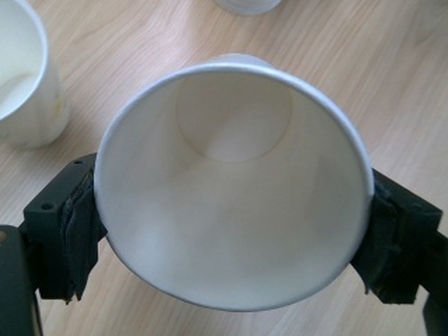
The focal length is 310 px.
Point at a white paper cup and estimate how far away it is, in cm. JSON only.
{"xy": [234, 191], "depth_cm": 13.9}
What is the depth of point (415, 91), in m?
0.25
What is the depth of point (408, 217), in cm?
6.6
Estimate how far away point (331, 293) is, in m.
0.21
